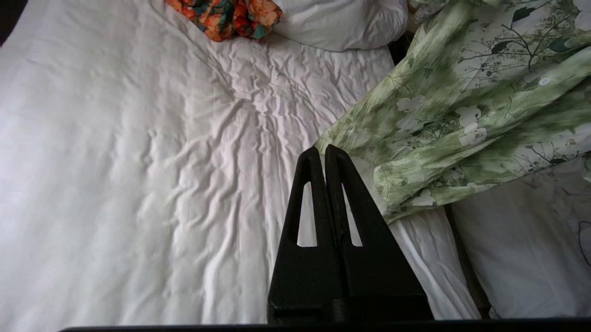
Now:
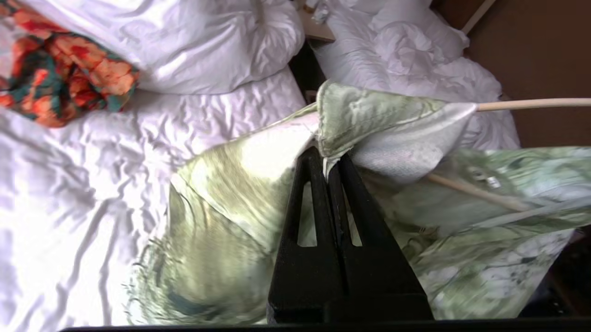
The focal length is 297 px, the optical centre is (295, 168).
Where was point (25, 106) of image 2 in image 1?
[201, 19]
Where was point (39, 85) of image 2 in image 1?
[215, 5]
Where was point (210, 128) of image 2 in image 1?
[322, 73]
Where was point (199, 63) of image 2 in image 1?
[326, 17]
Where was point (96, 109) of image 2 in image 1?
[242, 36]
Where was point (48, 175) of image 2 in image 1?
[208, 70]
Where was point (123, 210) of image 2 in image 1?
[253, 110]
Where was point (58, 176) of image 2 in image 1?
[214, 73]
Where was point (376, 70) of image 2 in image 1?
hidden
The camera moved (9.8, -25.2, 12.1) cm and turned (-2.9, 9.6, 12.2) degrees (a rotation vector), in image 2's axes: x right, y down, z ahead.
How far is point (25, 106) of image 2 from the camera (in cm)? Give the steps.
Same point in image 1: (201, 19)
Lens distortion: small
Corrected for the turn = (201, 19) rotated by (2.9, -9.6, -12.2) degrees = (104, 18)
Shift in y = 18 − 106 = -88 px
Pixels from centre = 18 − 168 = -150 px
Depth = (focal length × move down − pixels from centre × move ahead) / shift = (297 × (-25.2) − (-150) × 12.1) / (-88) = (-7484.4 − (-1815)) / (-88) = -5669.4 / (-88) = 64.4 cm
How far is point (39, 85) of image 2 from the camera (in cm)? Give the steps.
Same point in image 1: (215, 5)
Lens distortion: small
Corrected for the turn = (215, 5) rotated by (2.9, -9.6, -12.2) degrees = (117, 0)
Shift in y = 0 − 85 = -85 px
Pixels from centre = 0 − 168 = -168 px
Depth = (focal length × move down − pixels from centre × move ahead) / shift = (297 × (-25.2) − (-168) × 12.1) / (-85) = (-7484.4 − (-2032.8)) / (-85) = -5451.6 / (-85) = 64.1 cm
